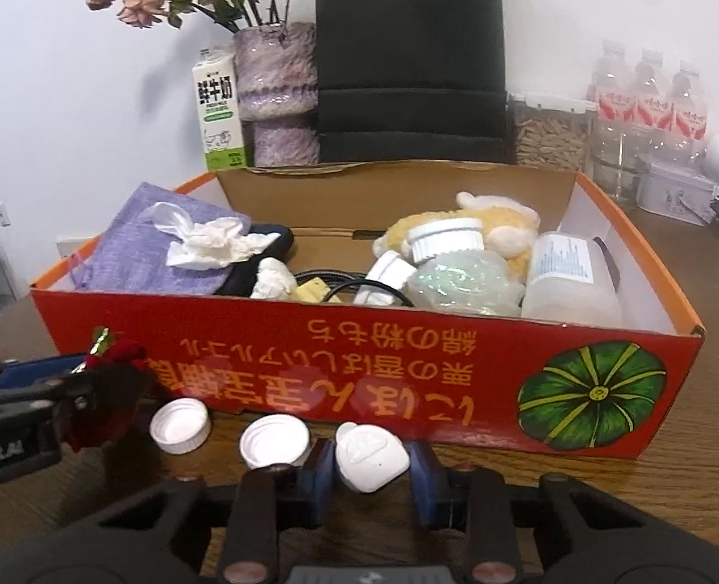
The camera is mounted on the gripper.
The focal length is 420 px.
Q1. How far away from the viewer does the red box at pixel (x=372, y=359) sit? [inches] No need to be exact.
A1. approximately 6 inches

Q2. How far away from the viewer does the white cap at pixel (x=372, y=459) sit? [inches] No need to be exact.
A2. approximately 6 inches

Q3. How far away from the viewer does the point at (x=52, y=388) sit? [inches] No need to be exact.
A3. approximately 5 inches

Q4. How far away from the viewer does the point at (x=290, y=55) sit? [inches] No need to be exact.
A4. approximately 21 inches

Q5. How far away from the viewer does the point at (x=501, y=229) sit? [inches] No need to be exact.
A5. approximately 9 inches

